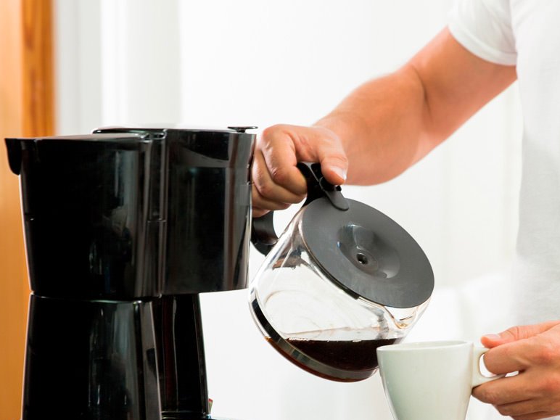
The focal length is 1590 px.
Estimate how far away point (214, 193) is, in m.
1.366
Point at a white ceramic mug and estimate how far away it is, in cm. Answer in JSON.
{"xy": [431, 394], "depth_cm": 133.8}
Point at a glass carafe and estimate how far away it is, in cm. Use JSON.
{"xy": [337, 283], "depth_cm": 131.0}
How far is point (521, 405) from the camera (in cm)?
140.3
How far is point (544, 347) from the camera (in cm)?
137.2
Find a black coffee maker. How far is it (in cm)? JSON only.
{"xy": [133, 300], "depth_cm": 131.9}
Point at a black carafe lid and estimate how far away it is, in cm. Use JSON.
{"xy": [363, 247], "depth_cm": 137.2}
